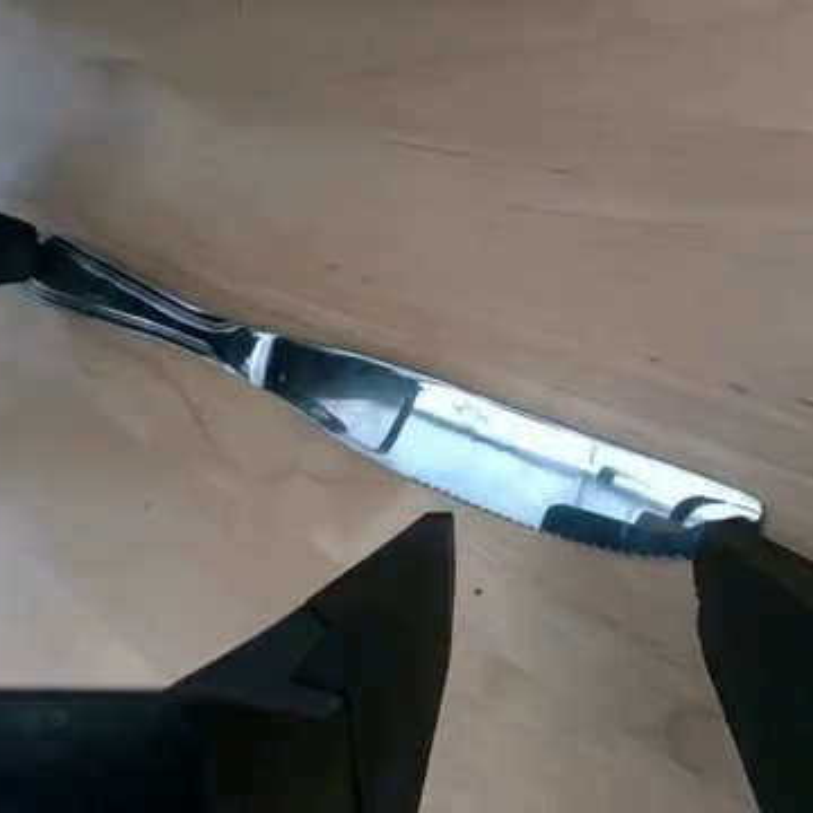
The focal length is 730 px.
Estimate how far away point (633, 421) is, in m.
0.11
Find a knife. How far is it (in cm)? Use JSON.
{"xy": [583, 488], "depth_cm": 11.6}
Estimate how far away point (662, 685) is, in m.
0.11
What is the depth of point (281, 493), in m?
0.15
